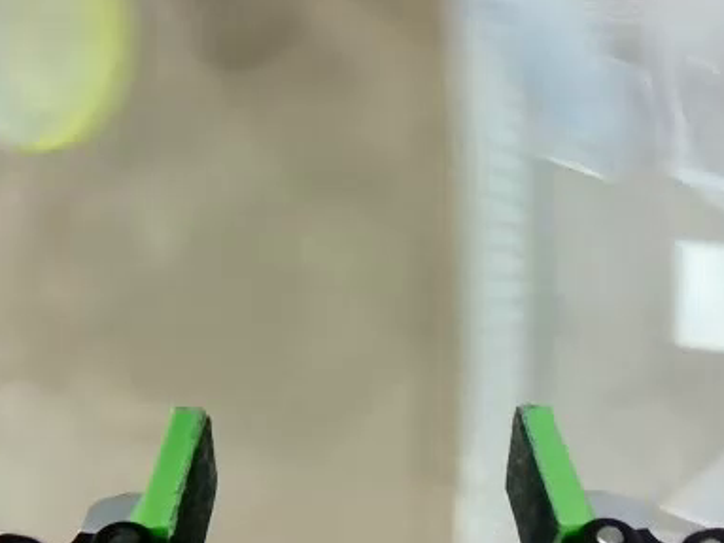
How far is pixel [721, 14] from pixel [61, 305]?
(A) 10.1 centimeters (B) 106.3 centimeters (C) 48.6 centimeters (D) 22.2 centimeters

C

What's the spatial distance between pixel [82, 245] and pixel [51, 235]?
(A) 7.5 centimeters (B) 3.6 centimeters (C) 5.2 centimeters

B

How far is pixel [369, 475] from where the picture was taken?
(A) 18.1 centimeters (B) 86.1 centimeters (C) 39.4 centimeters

C

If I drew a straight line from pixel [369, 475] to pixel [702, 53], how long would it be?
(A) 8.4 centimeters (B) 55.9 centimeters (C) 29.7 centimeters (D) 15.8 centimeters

C

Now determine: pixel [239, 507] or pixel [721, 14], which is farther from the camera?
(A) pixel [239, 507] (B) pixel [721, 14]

A

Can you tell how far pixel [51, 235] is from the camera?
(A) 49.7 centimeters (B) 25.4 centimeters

A

